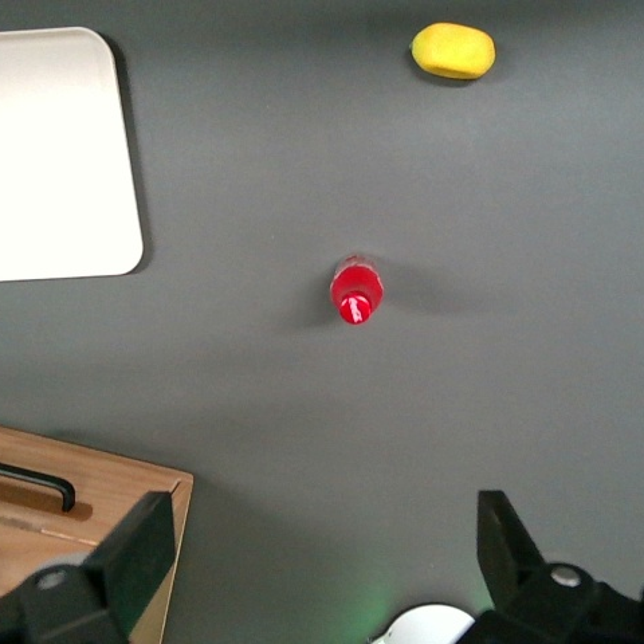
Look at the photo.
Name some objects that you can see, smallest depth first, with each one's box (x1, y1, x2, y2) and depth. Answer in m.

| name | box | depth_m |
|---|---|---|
| red bottle | [330, 255, 384, 325] | 0.457 |
| yellow lemon | [412, 23, 495, 79] | 0.508 |

